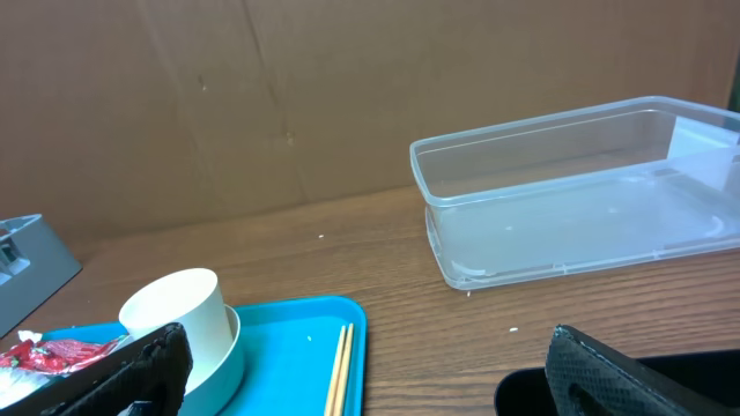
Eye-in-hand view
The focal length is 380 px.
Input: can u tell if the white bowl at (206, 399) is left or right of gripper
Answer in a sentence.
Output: The white bowl at (206, 399) is positioned to the gripper's left.
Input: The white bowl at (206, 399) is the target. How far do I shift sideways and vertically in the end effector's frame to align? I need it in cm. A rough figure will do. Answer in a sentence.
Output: It's 12 cm to the left and 18 cm down in the gripper's frame.
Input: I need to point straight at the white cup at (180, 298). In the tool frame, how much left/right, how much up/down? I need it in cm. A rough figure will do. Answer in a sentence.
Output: It's 16 cm to the left and 13 cm down in the gripper's frame.
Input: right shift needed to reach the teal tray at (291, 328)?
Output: no
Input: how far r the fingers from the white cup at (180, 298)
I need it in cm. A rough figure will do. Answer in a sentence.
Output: The separation between the fingertips and the white cup at (180, 298) measures 27 cm.
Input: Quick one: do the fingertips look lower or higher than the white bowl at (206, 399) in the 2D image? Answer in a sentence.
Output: In the 2D image, the fingertips appear higher than the white bowl at (206, 399).
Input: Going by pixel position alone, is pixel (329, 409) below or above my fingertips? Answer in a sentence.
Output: Pixel (329, 409) appears below the fingertips in the 2D image.
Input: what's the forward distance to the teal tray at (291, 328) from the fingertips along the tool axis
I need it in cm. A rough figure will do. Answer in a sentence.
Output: Depth-wise, along the approach, the teal tray at (291, 328) lies in front of the fingers by 22 cm.
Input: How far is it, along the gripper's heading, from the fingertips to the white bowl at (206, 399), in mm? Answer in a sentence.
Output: Along the tool axis, the white bowl at (206, 399) sits beyond the tool tip by 124 mm.
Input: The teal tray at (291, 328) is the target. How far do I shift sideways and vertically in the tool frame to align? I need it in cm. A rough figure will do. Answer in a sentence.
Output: Move the gripper 8 cm to the left and 19 cm down.
